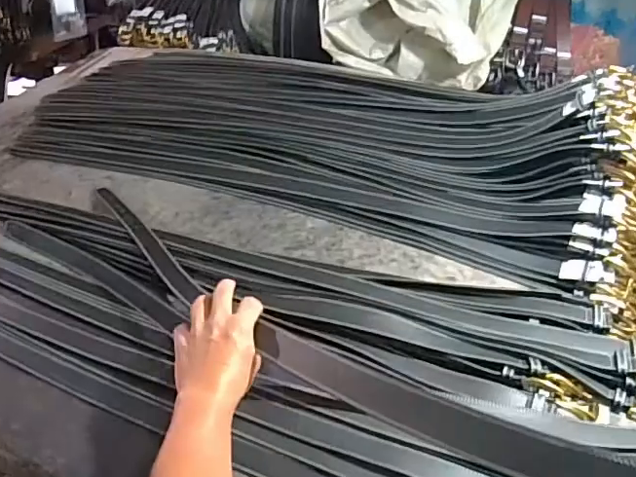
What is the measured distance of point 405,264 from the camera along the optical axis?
866 mm

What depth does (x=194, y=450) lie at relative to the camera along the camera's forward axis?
43.7cm

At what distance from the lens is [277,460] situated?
0.577 metres

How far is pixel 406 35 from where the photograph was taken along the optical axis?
141.4cm

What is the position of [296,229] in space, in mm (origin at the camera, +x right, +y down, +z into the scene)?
(-34, -14, 940)

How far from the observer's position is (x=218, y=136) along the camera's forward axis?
1.117 meters

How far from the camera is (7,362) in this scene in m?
0.686

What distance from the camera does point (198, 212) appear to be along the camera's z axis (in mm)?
980

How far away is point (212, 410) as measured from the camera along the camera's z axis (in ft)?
1.626

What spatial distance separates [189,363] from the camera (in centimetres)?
55.1
